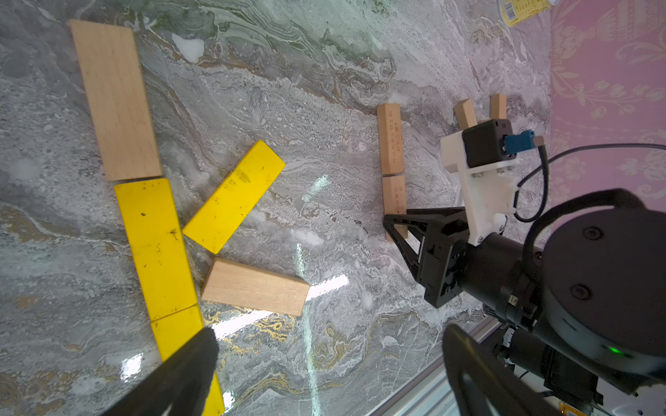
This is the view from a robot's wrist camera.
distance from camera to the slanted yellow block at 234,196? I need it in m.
~0.186 metres.
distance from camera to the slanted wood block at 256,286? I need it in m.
~0.198 metres.
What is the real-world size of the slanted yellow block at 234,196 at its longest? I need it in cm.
~8.9 centimetres.
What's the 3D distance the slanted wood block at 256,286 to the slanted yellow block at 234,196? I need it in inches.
~2.9 inches.
